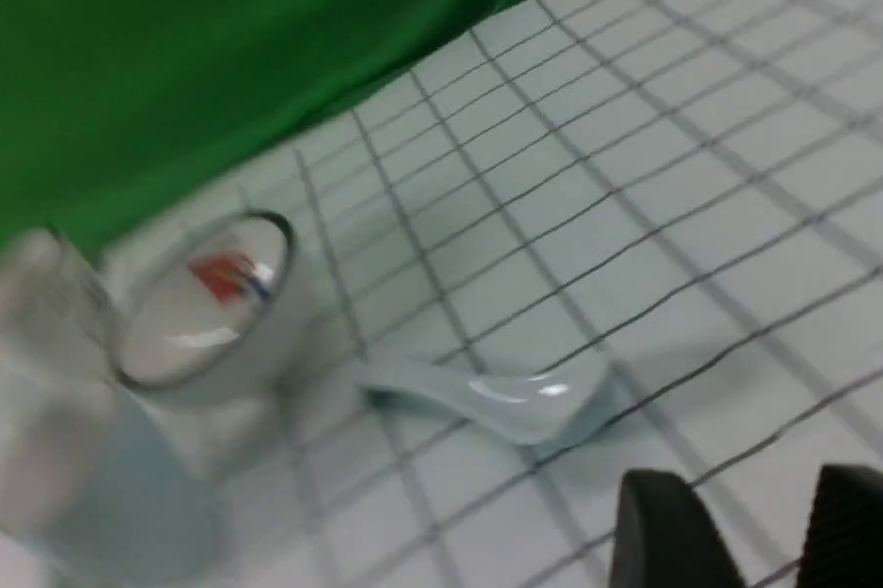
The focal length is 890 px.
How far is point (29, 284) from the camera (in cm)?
48.2
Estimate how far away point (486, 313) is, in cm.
40.4
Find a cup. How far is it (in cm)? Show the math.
Pixel: (34, 312)
Endpoints: (3, 365), (95, 273)
Span in pixels = sqrt((95 - 3)^2 + (365 - 273)^2) = 130 px
Real span ≈ 7.1 cm
Distance = focal length * real span / span in pixels = 890 * 7.1 / 130 = 48.6 cm
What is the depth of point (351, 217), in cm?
52.5
